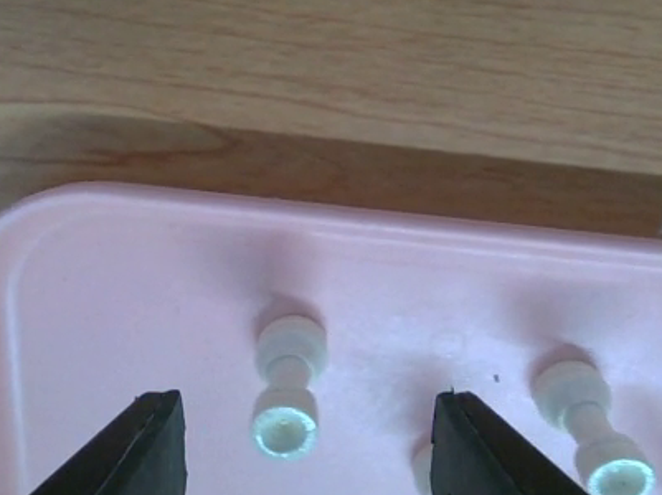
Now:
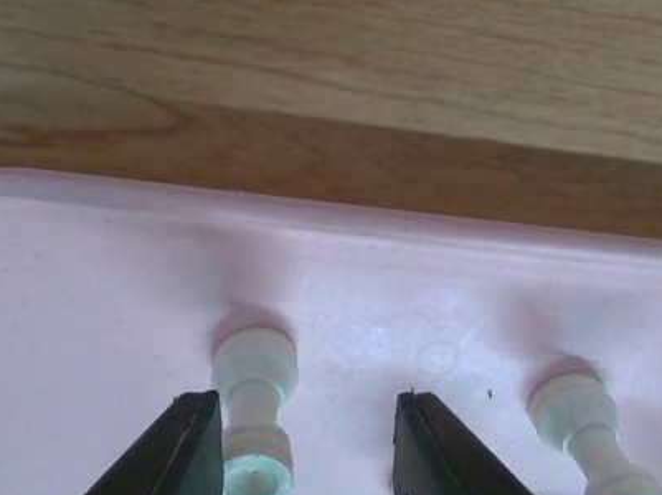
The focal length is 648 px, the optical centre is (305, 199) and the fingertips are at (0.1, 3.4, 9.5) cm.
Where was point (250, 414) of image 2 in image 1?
[285, 381]
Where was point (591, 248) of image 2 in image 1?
[581, 246]
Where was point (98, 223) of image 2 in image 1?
[164, 227]
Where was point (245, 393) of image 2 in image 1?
[282, 365]
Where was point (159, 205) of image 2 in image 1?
[212, 211]
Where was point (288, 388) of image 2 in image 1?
[318, 365]
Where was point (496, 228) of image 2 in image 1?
[488, 227]
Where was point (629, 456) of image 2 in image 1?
[615, 426]
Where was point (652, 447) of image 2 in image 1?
[648, 431]
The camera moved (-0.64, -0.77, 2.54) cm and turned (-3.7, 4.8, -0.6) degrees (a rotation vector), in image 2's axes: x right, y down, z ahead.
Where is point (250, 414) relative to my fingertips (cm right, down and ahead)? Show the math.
Match in image 1: (285, 381)
Lens distortion: small
Corrected for the turn = (285, 381) rotated by (3.7, -4.8, 0.6) degrees = (229, 337)
Shift in y = 337 - 414 = -77 px
Pixels from centre = 337 - 199 = 138 px
Depth = (focal length * move down - pixels from centre * move ahead) / shift = (648 * (-0.77) - 138 * 2.54) / (-77) = (-498.96 - 350.52) / (-77) = -849.48 / (-77) = 11.0 cm
Right of the camera = (x - centre x) * depth / focal length = (250 - 305) * 11.0 / 648 = -0.9 cm
Down from the camera = (y - centre y) * depth / focal length = (414 - 199) * 11.0 / 648 = 3.6 cm
Offset = (right, down, depth) - fingertips = (-0.9, 3.6, 11.0) - (0.1, 3.4, 9.5) = (-1.0, 0.2, 1.5) cm
Would the fingertips close on that exact spot? maybe
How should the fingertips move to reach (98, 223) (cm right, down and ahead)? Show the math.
Match in image 1: (164, 227)
Lens distortion: small
Corrected for the turn = (164, 227) rotated by (3.7, -4.8, 0.6) degrees = (106, 183)
Shift in y = 183 - 223 = -40 px
Pixels from centre = 183 - 199 = -16 px
Depth = (focal length * move down - pixels from centre * move ahead) / shift = (648 * (-0.77) - (-16) * 2.54) / (-40) = (-498.96 - (-40.64)) / (-40) = -458.32 / (-40) = 11.5 cm
Right of the camera = (x - centre x) * depth / focal length = (98 - 305) * 11.5 / 648 = -3.7 cm
Down from the camera = (y - centre y) * depth / focal length = (223 - 199) * 11.5 / 648 = 0.4 cm
Offset = (right, down, depth) - fingertips = (-3.7, 0.4, 11.5) - (0.1, 3.4, 9.5) = (-3.8, -3.0, 2.0) cm
Would the fingertips close on that exact spot? no
